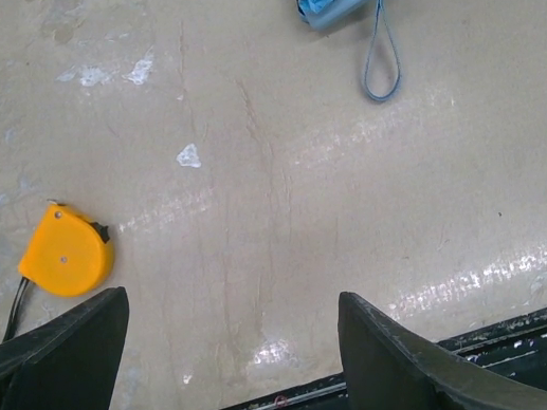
Operator: distance from camera to the spot at [427, 4]?
A: 1.62 metres B: 0.94 metres C: 0.55 metres D: 0.32 metres
Robot: D
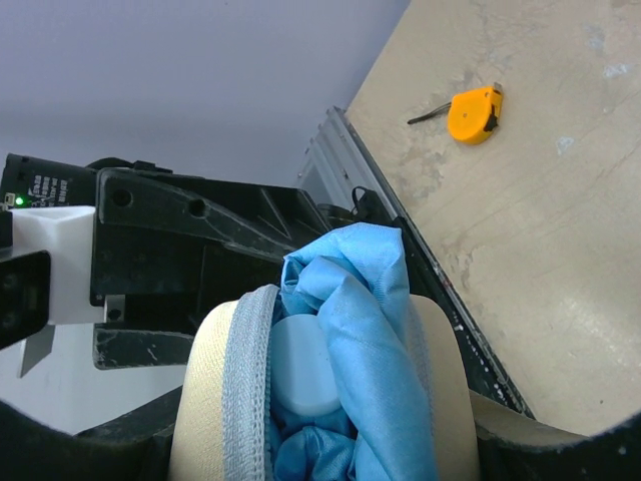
Operator: distance from camera to the spot at [613, 363]?
A: 0.33 metres B: 0.21 metres
Robot: A
